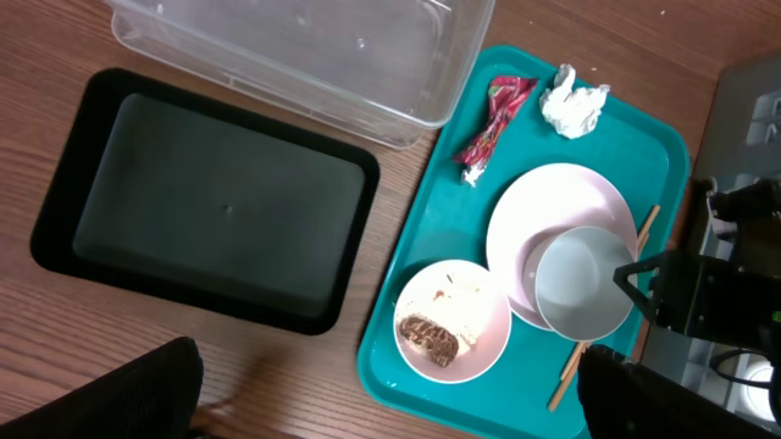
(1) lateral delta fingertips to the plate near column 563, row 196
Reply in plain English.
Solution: In the left-right direction, the plate near column 563, row 196 is displaced from the claw by 19.7 centimeters to the right.
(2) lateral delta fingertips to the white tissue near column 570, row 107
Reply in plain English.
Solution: In the left-right direction, the white tissue near column 570, row 107 is displaced from the claw by 19.5 centimeters to the right.
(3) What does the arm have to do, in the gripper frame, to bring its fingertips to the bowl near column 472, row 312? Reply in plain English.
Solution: The fingertips will meet the bowl near column 472, row 312 after a gripper-frame move of 8.6 centimeters to the right, 20.1 centimeters down and 26.4 centimeters forward.
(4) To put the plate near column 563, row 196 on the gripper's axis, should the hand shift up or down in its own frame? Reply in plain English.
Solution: To aim directly at the plate near column 563, row 196, the end effector must shift, in its own frame, down.
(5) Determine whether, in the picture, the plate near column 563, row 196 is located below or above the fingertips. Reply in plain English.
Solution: In the picture, the plate near column 563, row 196 is above the fingertips.
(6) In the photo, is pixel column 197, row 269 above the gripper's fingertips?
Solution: Yes.
